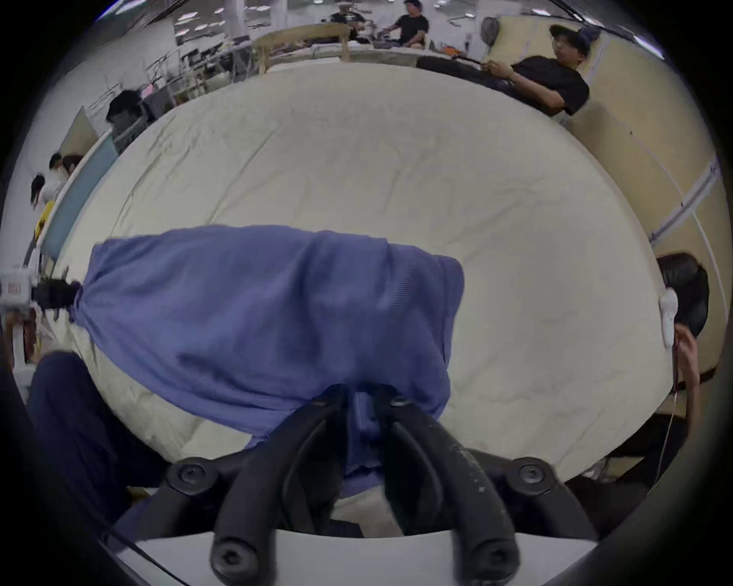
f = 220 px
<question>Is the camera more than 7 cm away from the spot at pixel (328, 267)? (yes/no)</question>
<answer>Yes</answer>
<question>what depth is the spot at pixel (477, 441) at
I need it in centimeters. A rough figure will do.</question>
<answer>11</answer>
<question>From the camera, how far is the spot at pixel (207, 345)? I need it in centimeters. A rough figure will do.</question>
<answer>11</answer>
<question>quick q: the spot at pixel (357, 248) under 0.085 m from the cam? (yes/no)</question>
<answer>No</answer>
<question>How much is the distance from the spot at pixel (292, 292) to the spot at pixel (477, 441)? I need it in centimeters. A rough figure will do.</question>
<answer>16</answer>
